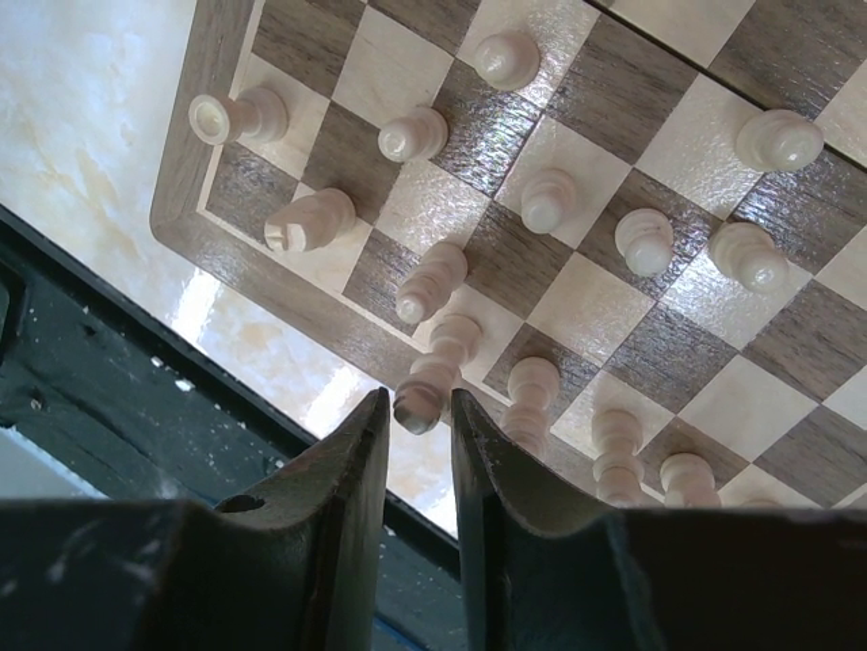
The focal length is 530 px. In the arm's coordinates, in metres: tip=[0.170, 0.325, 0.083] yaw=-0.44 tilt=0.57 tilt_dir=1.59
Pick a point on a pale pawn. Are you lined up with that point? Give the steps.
Pale pawn: pixel (423, 393)
Spot straight below the gripper: (420, 402)
Offset right in the image ≈ 0.001 m
Offset up in the image ≈ 0.004 m
Image right, in the arm's axes = (cos(yaw), sin(yaw)) = (cos(-0.44), sin(-0.44)) = (0.905, -0.426)
Image up, in the arm's axes = (-sin(yaw), cos(yaw)) = (0.426, 0.905)
Move = offset right × image right + offset up × image up = 0.001 × (0.905, -0.426) + 0.004 × (0.426, 0.905) = (0.003, 0.003) m
Target = tip + move = (0.170, 0.325) + (0.003, 0.003) = (0.173, 0.328) m
Length of the move = √(0.003² + 0.003²) = 0.004 m
Lined up (within 0.02 m)? 0.004 < 0.02, so yes
